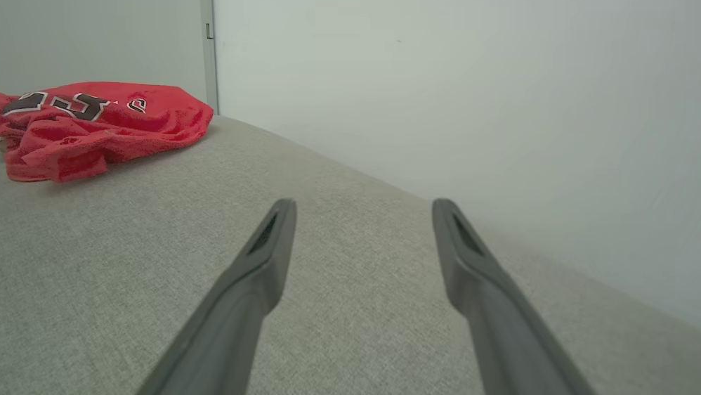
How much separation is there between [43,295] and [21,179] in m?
0.173

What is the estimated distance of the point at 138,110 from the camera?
0.460 m

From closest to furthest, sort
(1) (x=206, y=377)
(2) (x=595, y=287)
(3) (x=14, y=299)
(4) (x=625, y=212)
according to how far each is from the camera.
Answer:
(1) (x=206, y=377)
(3) (x=14, y=299)
(2) (x=595, y=287)
(4) (x=625, y=212)

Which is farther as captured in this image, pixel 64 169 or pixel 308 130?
pixel 308 130

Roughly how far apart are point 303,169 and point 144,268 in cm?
22.4

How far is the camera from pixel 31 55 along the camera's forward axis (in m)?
0.656

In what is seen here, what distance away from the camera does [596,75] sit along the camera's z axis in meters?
0.399

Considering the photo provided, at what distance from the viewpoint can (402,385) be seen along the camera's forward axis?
0.613ft

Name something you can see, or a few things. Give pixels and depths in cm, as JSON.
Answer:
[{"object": "thin grey vertical strip", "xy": [204, 24], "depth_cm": 83.4}, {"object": "back wall", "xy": [508, 66], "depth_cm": 45.9}]

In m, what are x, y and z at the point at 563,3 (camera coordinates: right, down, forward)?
(0.261, -0.238, 0.400)

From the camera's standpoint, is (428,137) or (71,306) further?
(428,137)

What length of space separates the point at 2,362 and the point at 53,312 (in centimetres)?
3.3

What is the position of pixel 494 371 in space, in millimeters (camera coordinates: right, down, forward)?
(27, 33, 64)

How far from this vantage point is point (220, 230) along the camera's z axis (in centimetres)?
28.4

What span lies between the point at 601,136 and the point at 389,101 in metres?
0.319

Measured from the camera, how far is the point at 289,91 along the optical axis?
74.9 centimetres

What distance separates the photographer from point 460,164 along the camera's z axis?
1.785 ft

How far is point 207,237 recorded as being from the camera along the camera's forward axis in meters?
0.274
